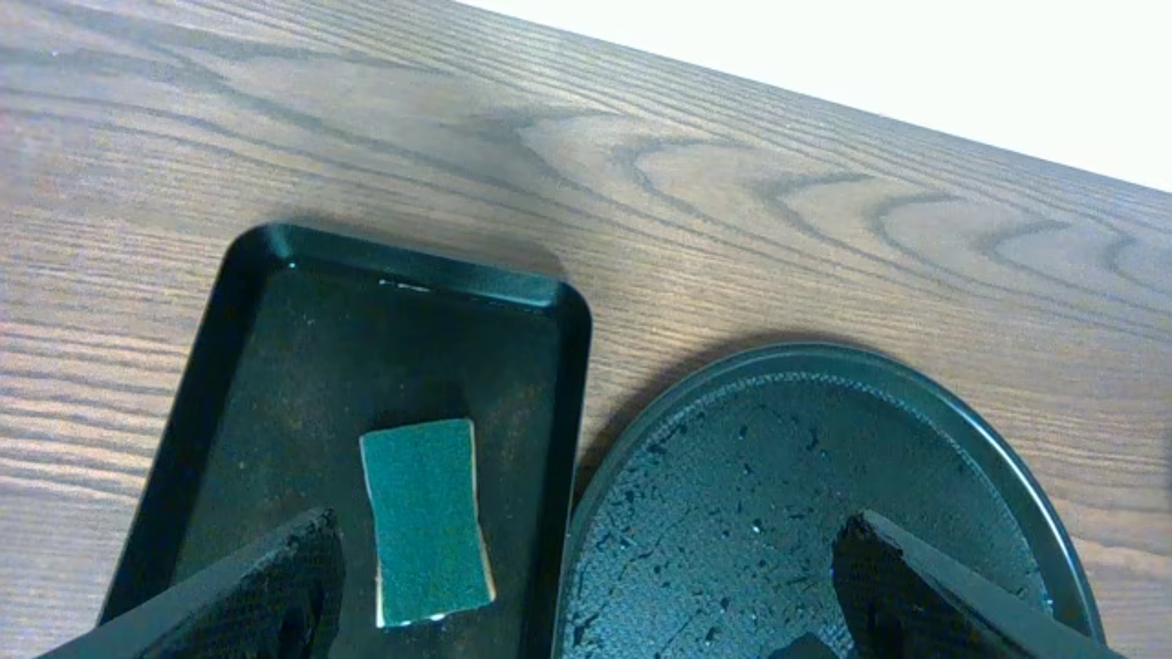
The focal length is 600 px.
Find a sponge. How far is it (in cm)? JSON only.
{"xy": [425, 518], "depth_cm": 28.6}
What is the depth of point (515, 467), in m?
0.333
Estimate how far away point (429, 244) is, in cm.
36.5
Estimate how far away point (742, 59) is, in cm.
46.3
